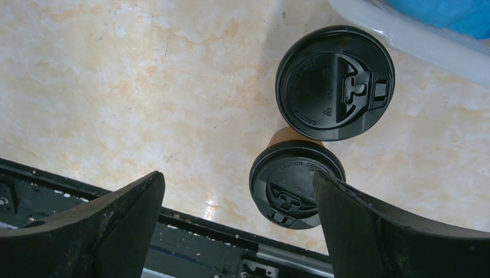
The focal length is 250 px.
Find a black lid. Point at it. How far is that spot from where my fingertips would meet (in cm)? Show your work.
Where the fingertips would meet: at (238, 175), depth ≈ 14.9 cm
Black lid: at (336, 76), depth ≈ 18.3 cm
Forward = object depth − fingertip depth = 18.3 − 14.9 = 3.4 cm
Right of the fingertips ≈ 7.1 cm
Down from the fingertips ≈ -6.7 cm
Straight-line distance = √(forward² + right² + down²) = √(3.4² + 7.1² + (-6.7)²) = 10.3 cm
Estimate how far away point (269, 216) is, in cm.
24.1
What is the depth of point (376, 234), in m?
0.081
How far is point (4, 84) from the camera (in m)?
0.351
